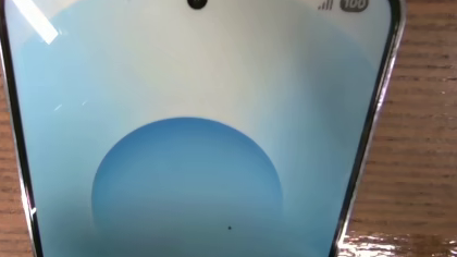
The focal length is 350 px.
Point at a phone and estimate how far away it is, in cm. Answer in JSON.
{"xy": [197, 81], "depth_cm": 6.4}
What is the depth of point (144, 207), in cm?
7.4
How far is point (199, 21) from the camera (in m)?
0.061
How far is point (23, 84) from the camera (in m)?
0.064
